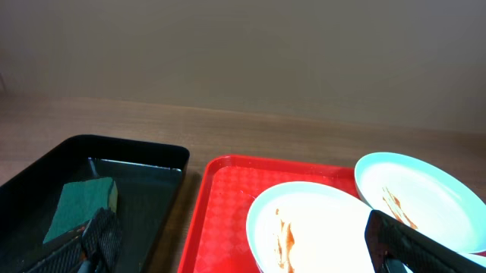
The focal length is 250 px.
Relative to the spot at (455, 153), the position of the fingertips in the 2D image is lower.
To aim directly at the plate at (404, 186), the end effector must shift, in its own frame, down.
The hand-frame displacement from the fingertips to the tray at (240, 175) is 0.5 cm to the left, 15.3 cm down and 25.2 cm forward.
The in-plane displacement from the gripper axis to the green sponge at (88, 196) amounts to 17.8 cm to the left and 11.2 cm down.
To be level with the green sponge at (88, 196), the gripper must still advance 15.1 cm.
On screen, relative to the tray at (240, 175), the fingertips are lower.
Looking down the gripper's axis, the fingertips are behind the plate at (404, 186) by 24.7 cm.
